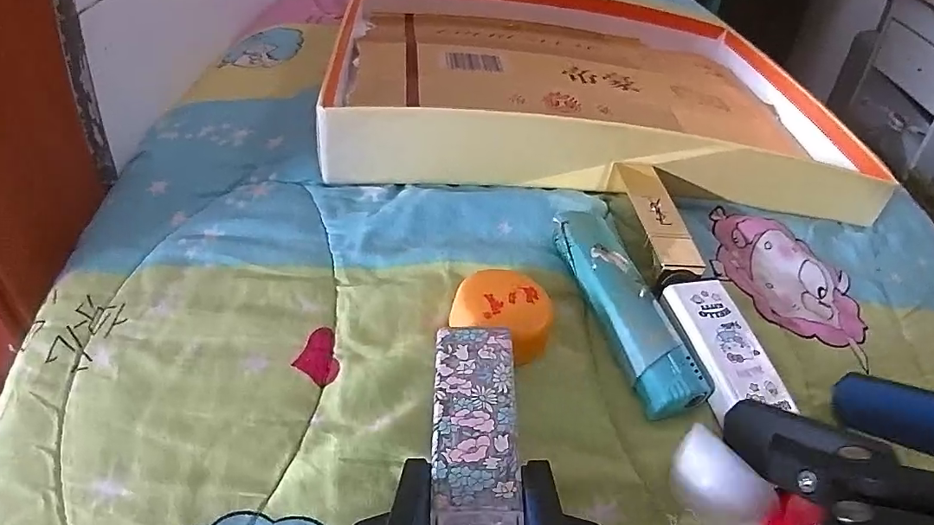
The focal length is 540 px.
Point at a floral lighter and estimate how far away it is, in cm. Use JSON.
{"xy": [476, 437], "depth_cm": 11.7}
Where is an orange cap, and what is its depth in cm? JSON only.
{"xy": [502, 312], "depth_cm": 15.3}
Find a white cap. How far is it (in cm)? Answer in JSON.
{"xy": [715, 488], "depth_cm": 12.4}
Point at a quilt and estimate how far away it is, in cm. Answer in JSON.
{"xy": [188, 368], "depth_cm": 13.7}
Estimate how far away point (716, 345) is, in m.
0.155
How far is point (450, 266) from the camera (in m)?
0.175
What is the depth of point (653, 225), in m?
0.182
